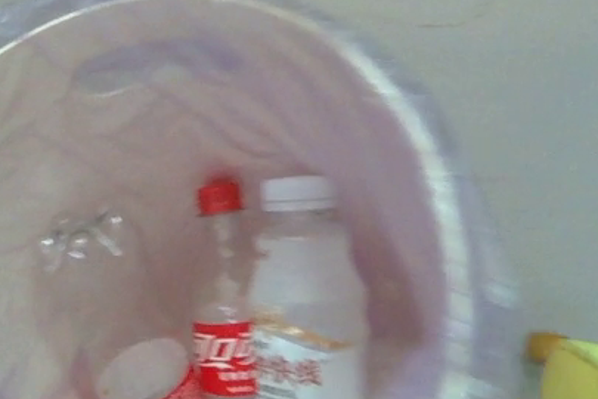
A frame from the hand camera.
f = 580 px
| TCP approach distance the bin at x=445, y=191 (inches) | 3.4 |
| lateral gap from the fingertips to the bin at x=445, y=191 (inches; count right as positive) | +2.2 |
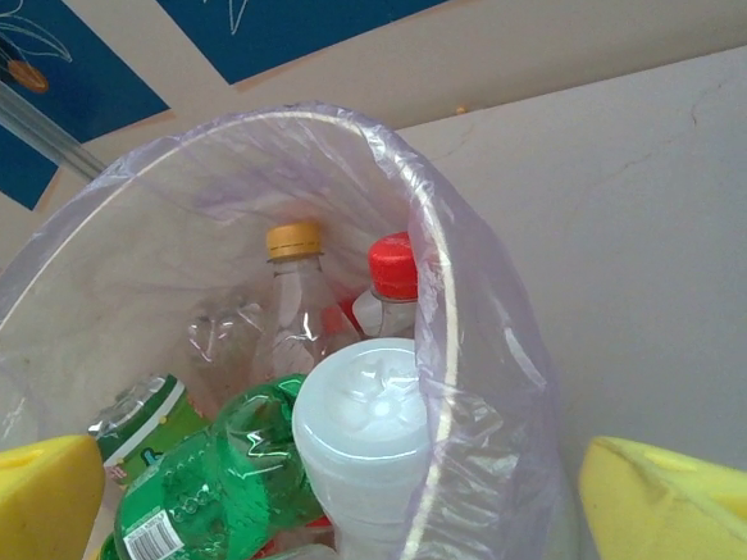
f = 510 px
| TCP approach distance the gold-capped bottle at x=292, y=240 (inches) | 7.5 |
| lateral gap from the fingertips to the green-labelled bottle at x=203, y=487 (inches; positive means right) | -2.2 |
